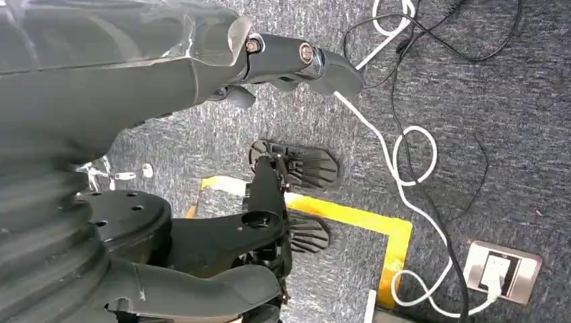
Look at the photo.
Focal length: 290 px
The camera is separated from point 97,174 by 1041 mm.
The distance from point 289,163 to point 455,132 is 373 mm.
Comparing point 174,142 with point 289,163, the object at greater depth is point 174,142.
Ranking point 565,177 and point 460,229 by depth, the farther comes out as point 460,229.
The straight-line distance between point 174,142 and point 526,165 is 899 mm.
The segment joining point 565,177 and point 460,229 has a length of 203 mm.
